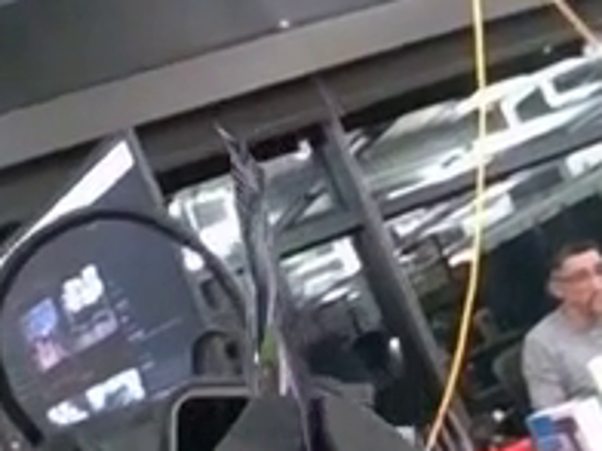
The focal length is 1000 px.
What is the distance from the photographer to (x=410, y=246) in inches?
152.45

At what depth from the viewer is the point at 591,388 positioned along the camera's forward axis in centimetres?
248.8

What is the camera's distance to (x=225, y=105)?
368.0 centimetres

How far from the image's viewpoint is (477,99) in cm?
407.8

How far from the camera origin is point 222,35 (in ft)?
12.15

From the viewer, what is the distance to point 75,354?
1058mm

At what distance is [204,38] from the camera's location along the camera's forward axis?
144.53 inches

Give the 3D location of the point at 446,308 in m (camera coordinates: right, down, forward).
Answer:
(0.544, 0.318, 3.819)

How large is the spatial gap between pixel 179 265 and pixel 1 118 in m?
2.67

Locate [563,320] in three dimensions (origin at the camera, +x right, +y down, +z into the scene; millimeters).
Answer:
(874, 324, 3405)

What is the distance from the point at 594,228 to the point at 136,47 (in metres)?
1.97

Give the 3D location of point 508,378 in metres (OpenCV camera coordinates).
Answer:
(0.763, 0.575, 3.749)

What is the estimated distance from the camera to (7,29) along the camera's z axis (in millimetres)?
3426

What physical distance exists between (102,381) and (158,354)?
0.416ft

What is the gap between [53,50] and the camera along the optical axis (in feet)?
11.37
